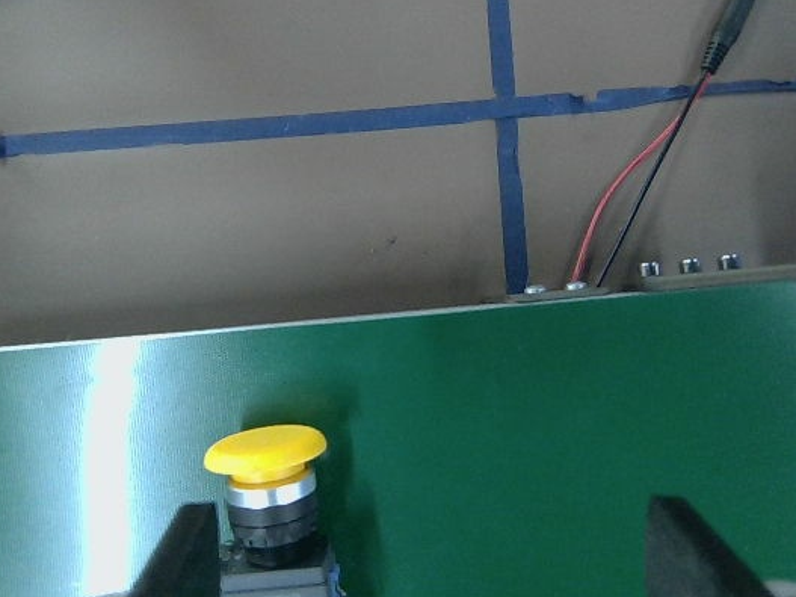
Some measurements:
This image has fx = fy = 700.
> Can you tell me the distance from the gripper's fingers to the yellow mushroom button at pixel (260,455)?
Looks like 8 cm.
